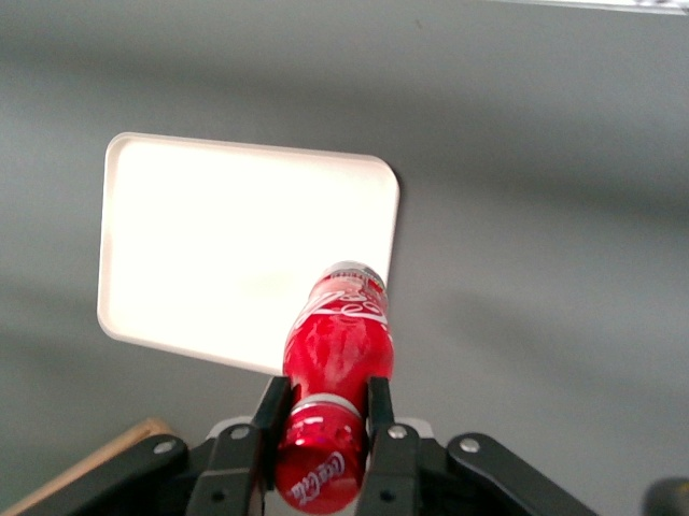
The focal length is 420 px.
From where this photo was taken, how far away is the surface at (x=552, y=326)? Roughly is fine. Tell me briefly.
Answer:
Looks like 44 cm.
Would you say the bottle seen at (x=336, y=356) lies more than 9.7 cm from where the camera is?
Answer:
Yes.
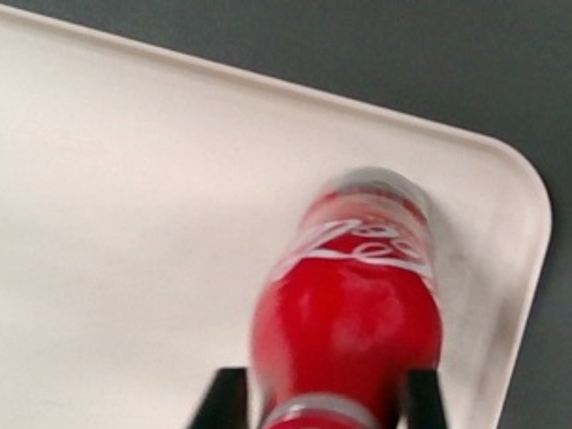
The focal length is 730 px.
From where this photo was taken, how far away is the coke bottle seen at (x=349, y=311)? Roughly is fine. Tell me briefly.
Answer:
Looks like 16 cm.
Would you say the surface at (x=157, y=249) lies more than 60 cm from where the camera is?
Answer:
No.
